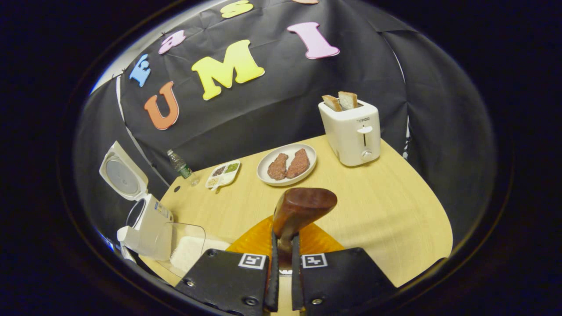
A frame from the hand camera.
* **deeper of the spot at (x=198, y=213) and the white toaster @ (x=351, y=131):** spot at (x=198, y=213)
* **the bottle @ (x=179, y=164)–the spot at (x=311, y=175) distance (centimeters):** 57
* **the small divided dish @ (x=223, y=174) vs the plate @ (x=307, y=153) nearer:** plate
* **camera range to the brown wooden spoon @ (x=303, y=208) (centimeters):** 7
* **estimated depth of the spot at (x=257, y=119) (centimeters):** 66
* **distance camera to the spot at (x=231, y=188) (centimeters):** 48
